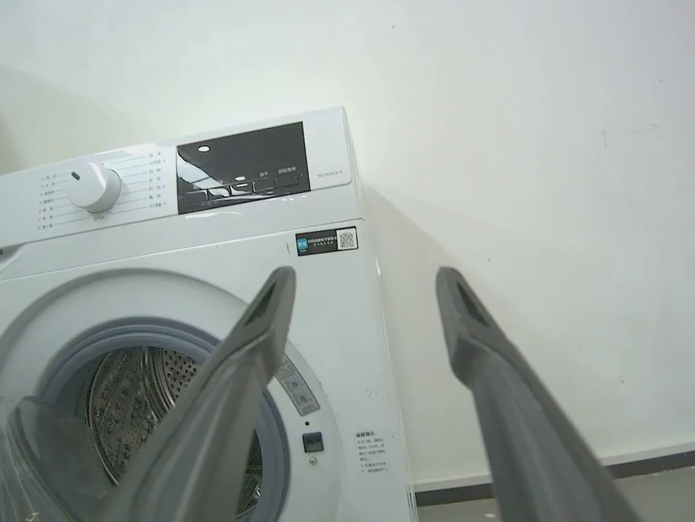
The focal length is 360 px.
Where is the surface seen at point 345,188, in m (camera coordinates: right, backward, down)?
(-0.002, -0.377, -0.077)

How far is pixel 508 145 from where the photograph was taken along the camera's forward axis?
0.81 m

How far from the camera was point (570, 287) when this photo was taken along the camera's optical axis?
0.81m

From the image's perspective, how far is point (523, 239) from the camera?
817mm

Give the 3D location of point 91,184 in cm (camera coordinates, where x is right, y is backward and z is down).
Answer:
(-29.0, -40.4, -8.7)

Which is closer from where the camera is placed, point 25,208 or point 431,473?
point 25,208

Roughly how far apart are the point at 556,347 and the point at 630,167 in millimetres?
452

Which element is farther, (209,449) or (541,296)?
(541,296)

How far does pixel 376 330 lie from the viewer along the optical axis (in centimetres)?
37.3

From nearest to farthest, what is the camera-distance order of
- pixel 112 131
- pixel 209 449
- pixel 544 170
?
pixel 209 449 → pixel 544 170 → pixel 112 131

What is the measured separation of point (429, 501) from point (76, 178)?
955mm

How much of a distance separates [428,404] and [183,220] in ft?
2.37

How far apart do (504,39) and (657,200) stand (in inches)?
20.25

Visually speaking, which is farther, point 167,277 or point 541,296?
point 541,296

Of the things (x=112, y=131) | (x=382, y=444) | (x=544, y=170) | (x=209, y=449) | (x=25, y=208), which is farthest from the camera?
(x=112, y=131)

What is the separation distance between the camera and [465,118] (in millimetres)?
812

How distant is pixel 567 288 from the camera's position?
0.81 metres

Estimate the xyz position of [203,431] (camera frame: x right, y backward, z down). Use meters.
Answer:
(-0.025, -0.062, 0.030)

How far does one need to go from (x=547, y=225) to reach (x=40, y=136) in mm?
1316

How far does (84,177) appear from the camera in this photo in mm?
407

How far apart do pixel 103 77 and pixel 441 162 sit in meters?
0.89

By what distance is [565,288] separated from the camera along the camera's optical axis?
81.5 centimetres

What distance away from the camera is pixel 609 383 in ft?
2.69
